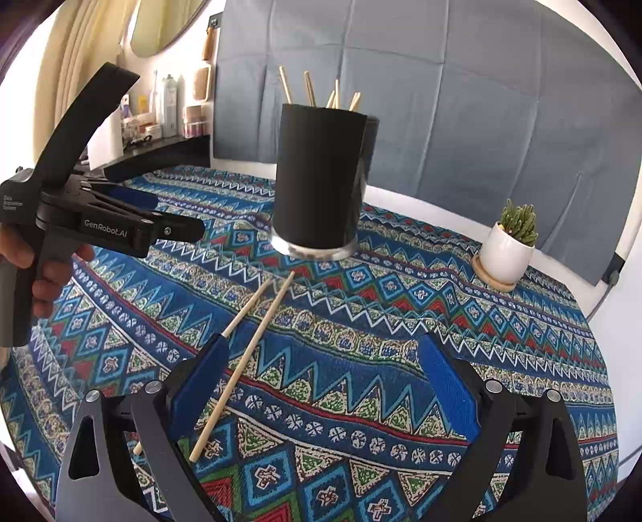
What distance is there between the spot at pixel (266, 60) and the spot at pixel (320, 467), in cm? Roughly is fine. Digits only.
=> 72
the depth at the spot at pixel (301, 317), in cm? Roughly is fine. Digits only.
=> 21
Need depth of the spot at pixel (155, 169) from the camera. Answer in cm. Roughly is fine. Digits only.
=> 50
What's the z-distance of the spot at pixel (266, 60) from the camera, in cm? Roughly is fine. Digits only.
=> 44
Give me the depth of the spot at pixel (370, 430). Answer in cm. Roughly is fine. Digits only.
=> 14
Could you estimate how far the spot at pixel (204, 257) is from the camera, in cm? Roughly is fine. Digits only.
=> 26
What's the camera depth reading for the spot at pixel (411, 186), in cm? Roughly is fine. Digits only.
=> 48
